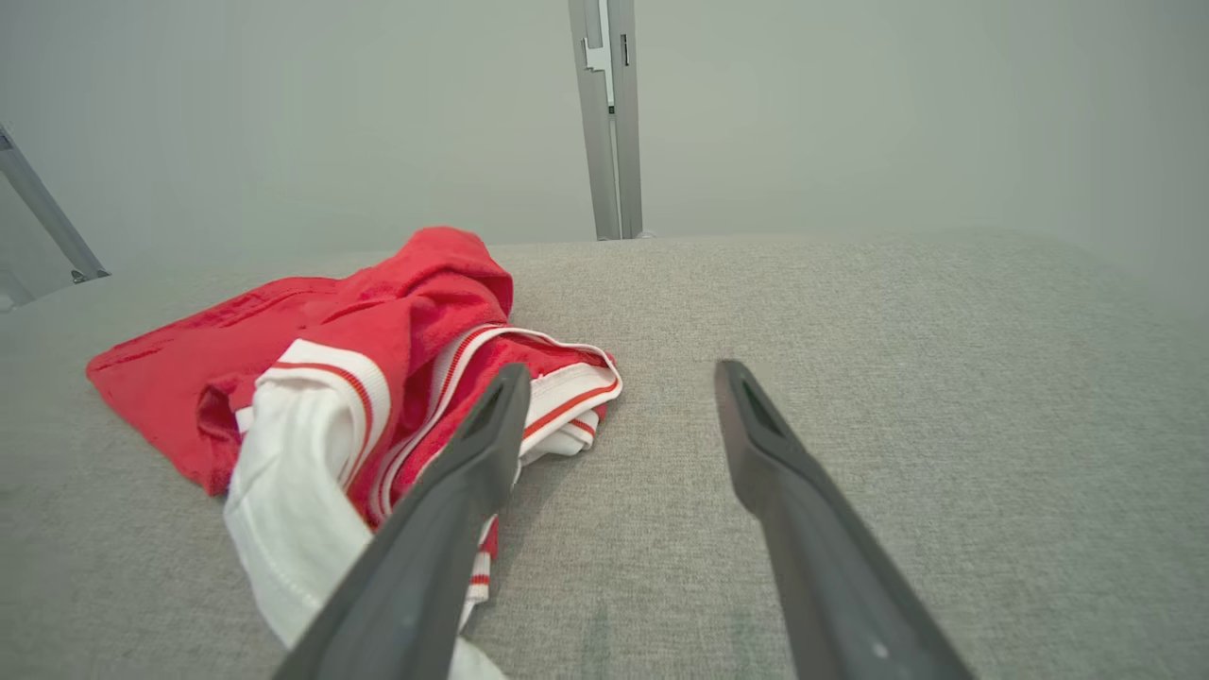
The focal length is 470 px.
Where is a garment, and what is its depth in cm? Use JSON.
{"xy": [360, 359], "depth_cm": 15.5}
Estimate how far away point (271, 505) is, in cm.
13.1
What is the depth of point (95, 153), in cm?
71.6
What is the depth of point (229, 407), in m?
0.206
